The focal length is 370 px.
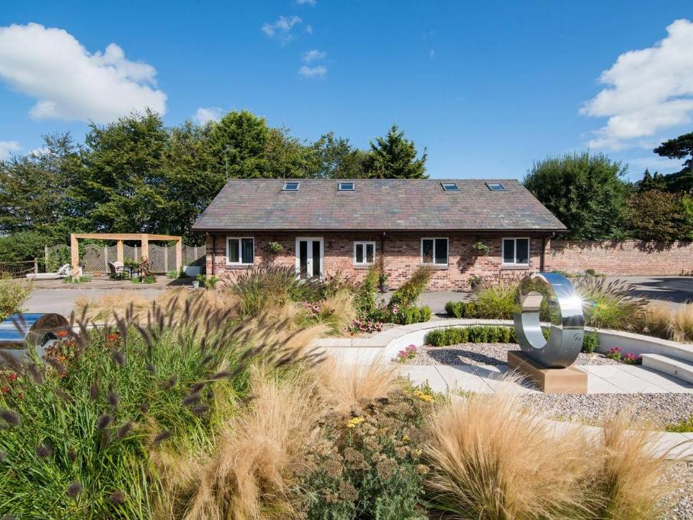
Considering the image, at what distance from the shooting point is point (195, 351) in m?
2.92

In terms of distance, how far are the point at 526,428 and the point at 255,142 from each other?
30456 mm

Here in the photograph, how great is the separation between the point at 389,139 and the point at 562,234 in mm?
14907

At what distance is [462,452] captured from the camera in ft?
7.41

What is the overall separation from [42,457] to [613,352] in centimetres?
813

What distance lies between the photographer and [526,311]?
6.04 metres

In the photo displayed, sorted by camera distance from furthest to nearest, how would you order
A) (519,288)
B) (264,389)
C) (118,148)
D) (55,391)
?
(118,148), (519,288), (264,389), (55,391)

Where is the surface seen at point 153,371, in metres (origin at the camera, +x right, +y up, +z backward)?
(-1.18, -0.68, -2.30)

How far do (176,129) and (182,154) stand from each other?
4.00 meters

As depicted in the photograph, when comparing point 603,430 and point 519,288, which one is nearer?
point 603,430

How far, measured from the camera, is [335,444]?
2624 millimetres

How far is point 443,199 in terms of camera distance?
1814 centimetres

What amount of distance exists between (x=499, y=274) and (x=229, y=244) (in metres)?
12.0

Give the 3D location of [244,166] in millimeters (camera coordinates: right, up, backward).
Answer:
(-7879, 7260, -28999)

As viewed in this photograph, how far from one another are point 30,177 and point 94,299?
95.5ft

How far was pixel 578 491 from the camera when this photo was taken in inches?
83.2

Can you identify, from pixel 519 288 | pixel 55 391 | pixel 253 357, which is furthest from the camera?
pixel 519 288

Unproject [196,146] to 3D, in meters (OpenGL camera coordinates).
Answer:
(-11.90, 9.02, -29.85)

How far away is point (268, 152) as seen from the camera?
101 feet

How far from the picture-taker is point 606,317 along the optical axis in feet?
25.8

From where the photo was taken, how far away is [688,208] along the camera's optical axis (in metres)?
24.5

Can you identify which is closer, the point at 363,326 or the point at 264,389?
the point at 264,389
